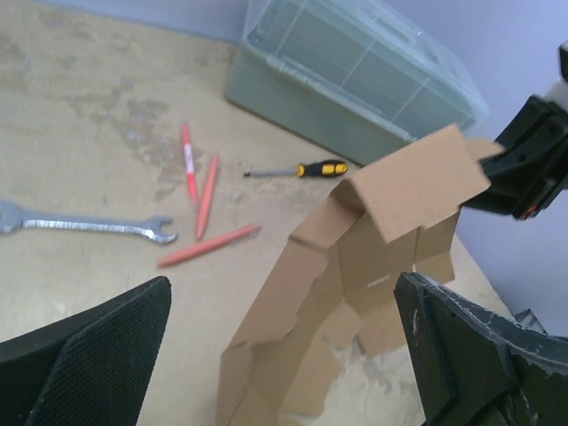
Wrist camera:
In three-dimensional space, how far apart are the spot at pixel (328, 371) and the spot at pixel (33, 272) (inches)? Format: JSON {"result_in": 12.0}
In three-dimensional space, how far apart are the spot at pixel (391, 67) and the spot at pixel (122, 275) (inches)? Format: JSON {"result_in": 18.1}
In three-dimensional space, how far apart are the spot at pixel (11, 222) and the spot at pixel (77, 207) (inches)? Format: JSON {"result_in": 2.2}
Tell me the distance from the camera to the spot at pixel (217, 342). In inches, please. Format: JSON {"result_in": 15.2}
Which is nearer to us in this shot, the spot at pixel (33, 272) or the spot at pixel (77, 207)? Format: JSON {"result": "spot at pixel (33, 272)"}
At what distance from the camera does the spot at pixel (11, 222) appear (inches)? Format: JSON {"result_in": 13.9}
